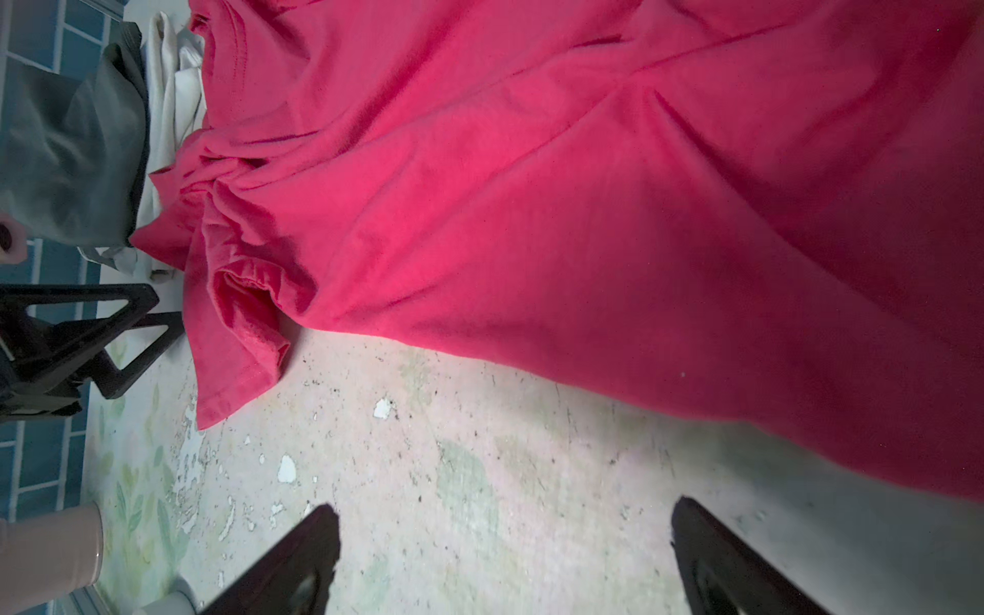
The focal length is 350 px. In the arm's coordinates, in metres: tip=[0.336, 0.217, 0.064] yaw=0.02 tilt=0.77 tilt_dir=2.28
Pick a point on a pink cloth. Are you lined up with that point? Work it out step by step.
Pink cloth: at (657, 201)
Going straight down, the gripper lands at: (562, 465)
Offset right in the image ≈ 0.040 m
Offset up in the image ≈ 0.091 m
Image right, in the arm's axes = (cos(yaw), sin(yaw)) = (cos(0.02), sin(0.02)) = (1.000, 0.020)
Image up, in the arm's axes = (-sin(yaw), cos(yaw)) = (-0.020, 1.000)
Move = offset right × image right + offset up × image up = 0.040 × (1.000, 0.020) + 0.091 × (-0.020, 1.000) = (0.038, 0.092) m
Target = tip + move = (0.336, 0.217) + (0.038, 0.092) = (0.374, 0.309) m
Length of the move = √(0.038² + 0.092²) = 0.100 m
Lined up (within 0.02 m)? 0.100 ≥ 0.02, so no
